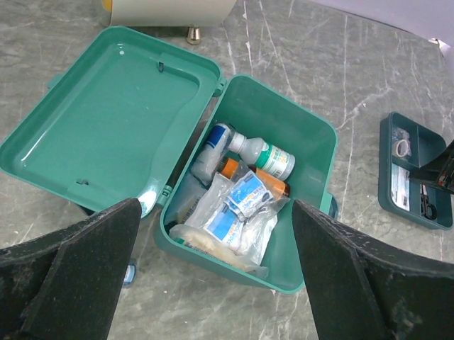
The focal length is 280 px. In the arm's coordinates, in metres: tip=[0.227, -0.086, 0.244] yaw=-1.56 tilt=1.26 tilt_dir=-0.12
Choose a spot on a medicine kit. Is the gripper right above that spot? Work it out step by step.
Medicine kit: at (106, 138)
Where the gripper would land: (175, 239)
Gap right in the image ≈ -0.081 m
Gap up in the image ≈ 0.102 m
Image right, in the arm's axes = (cos(yaw), sin(yaw)) = (cos(-1.56), sin(-1.56)) = (0.011, -1.000)
Image up, in the arm's axes = (-sin(yaw), cos(yaw)) = (1.000, 0.011)
Move = gap right × image right + gap up × image up = -0.081 × (0.011, -1.000) + 0.102 × (1.000, 0.011) = (0.101, 0.082) m
Goal = tip + move = (0.227, -0.086) + (0.101, 0.082) = (0.328, -0.004) m
Length of the move = √(0.101² + 0.082²) = 0.130 m
Lined up (within 0.02 m)? 0.130 ≥ 0.02, so no
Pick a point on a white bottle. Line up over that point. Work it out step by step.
White bottle: at (257, 152)
Where the gripper would land: (175, 239)
Gap right in the image ≈ 0.115 m
Gap up in the image ≈ 0.132 m
Image right, in the arm's axes = (cos(yaw), sin(yaw)) = (cos(-1.56), sin(-1.56)) = (0.011, -1.000)
Image up, in the arm's axes = (-sin(yaw), cos(yaw)) = (1.000, 0.011)
Move = gap right × image right + gap up × image up = 0.115 × (0.011, -1.000) + 0.132 × (1.000, 0.011) = (0.133, -0.114) m
Goal = tip + move = (0.227, -0.086) + (0.133, -0.114) = (0.360, -0.200) m
Length of the move = √(0.133² + (-0.114)²) = 0.175 m
Already lined up (within 0.02 m)? 0.175 ≥ 0.02, so no
